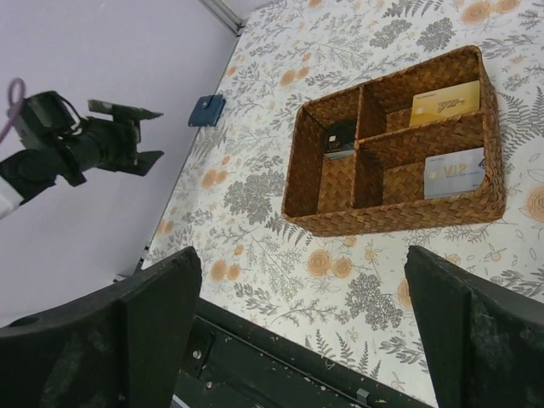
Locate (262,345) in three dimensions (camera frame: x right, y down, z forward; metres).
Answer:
(-0.013, 0.206, 0.536)

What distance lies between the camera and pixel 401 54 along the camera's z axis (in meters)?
0.57

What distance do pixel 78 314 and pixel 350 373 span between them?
16.46 inches

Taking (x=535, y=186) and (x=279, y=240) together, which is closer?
(x=535, y=186)

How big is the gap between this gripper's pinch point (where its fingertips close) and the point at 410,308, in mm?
318

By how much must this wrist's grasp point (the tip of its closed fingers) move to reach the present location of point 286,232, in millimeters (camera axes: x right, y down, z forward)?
(11, 25, 439)

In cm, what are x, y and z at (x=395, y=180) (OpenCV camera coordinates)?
(16.8, -3.2, 48.6)

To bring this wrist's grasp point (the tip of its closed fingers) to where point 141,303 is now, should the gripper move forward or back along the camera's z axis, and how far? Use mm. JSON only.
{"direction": "back", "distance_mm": 50}

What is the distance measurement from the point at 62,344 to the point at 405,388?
40.3 centimetres

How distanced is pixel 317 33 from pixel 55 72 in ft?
1.74

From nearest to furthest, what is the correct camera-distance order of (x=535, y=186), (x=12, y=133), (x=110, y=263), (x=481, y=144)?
(x=535, y=186) < (x=481, y=144) < (x=12, y=133) < (x=110, y=263)

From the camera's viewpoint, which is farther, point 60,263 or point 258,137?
point 60,263

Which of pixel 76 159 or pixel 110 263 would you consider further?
pixel 110 263

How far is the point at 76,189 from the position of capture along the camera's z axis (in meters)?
0.82

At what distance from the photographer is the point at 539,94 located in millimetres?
402

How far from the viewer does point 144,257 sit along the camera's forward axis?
2.891ft

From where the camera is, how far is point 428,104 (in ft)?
1.53

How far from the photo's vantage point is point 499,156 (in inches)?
15.14

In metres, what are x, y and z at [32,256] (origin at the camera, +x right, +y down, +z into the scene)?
(-0.477, 0.105, 0.777)

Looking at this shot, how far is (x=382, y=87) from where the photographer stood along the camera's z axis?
491mm

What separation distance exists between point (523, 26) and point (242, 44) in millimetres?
650

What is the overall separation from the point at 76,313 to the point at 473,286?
0.10 metres

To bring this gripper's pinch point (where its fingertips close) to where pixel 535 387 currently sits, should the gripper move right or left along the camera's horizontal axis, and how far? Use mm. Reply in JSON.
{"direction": "right", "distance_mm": 34}

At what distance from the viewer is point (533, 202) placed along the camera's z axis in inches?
14.39

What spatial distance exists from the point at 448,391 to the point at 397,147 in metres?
0.39

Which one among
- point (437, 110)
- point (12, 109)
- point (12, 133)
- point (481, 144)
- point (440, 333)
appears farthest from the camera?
point (12, 133)

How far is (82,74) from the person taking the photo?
80.5 cm
